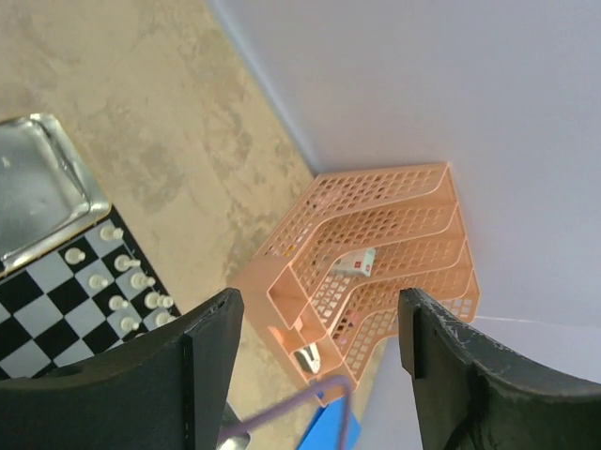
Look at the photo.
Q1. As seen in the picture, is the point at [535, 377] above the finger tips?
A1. no

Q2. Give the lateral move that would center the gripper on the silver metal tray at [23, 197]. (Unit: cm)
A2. 32.1 cm to the left

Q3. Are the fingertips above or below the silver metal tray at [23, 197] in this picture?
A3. below

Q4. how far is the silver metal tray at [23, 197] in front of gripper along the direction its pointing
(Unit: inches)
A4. 8.5 in

